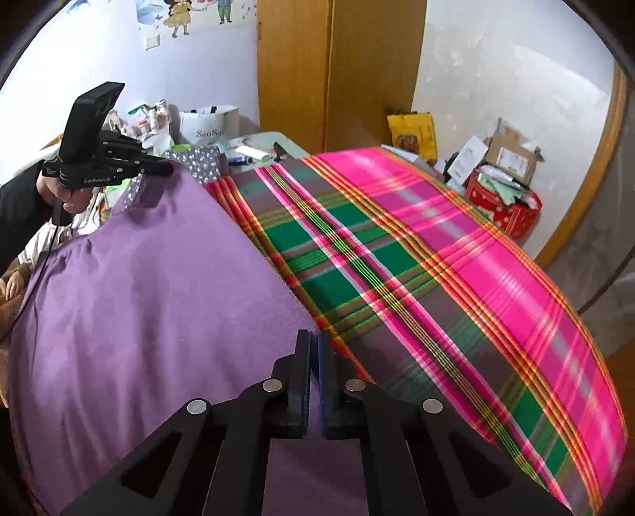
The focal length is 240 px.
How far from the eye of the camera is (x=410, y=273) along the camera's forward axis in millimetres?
220

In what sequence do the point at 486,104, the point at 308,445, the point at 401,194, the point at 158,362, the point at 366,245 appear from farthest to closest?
the point at 486,104, the point at 401,194, the point at 366,245, the point at 158,362, the point at 308,445

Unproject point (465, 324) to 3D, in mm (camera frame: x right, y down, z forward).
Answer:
(132, 47, 187)

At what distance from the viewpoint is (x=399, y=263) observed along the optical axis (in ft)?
0.745

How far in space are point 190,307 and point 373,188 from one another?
26.4cm

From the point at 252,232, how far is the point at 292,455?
0.205 metres

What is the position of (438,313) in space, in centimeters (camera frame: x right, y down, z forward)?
(10.6, 3.6, 19.4)

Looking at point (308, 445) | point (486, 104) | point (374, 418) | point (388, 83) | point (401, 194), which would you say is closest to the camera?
point (374, 418)

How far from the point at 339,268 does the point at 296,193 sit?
0.127 meters

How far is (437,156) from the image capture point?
3.488 feet

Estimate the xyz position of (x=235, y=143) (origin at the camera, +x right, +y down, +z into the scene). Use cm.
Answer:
(-27.5, -43.6, 71.6)

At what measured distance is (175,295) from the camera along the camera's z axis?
0.185 meters

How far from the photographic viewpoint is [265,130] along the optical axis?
1198 millimetres

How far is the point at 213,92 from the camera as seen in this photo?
3.766 feet

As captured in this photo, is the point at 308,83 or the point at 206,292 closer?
the point at 206,292

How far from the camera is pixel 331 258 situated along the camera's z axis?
227 mm

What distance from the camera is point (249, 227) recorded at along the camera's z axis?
0.251 meters

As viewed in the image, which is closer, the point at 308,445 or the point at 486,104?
the point at 308,445

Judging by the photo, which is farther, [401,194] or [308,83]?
[308,83]

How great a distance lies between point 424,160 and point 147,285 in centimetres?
124.5

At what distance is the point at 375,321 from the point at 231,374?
11.5cm

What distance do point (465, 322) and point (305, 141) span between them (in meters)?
1.099

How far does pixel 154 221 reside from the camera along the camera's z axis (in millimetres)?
238
